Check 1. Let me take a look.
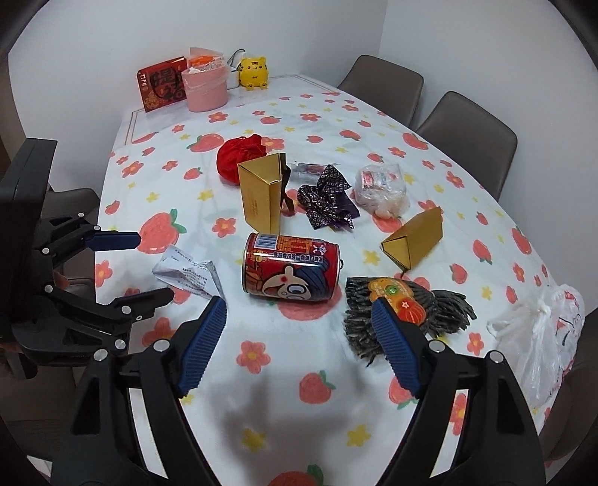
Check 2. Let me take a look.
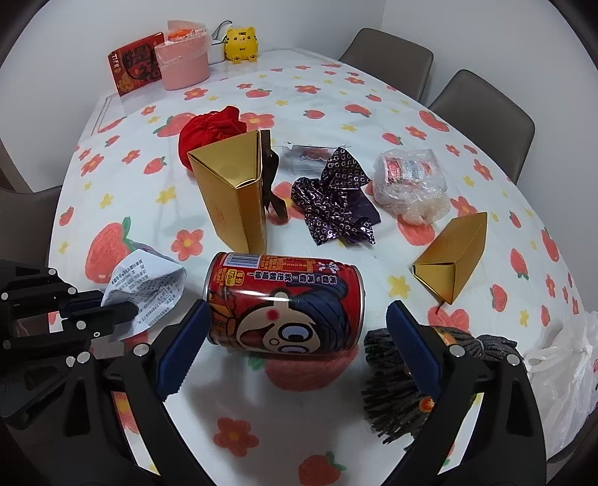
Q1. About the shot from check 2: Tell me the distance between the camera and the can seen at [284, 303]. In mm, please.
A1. 115 millimetres.

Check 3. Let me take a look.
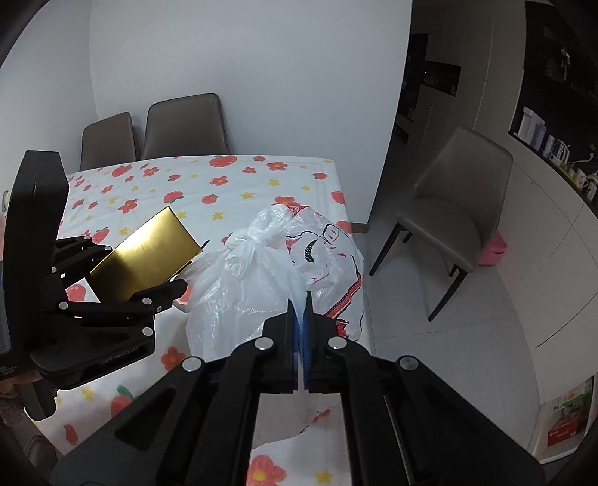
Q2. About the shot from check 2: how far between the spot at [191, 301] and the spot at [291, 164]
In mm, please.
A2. 186 millimetres.

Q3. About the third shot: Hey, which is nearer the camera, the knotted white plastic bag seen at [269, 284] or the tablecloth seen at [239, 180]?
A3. The knotted white plastic bag.

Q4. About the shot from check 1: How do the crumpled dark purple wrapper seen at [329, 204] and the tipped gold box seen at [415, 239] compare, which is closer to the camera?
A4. The tipped gold box.

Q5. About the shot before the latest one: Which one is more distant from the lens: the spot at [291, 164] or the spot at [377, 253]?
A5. The spot at [291, 164].

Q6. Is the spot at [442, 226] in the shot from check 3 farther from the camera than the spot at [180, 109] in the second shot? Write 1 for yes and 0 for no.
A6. 1

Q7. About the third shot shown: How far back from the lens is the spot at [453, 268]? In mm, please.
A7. 1233 millimetres.

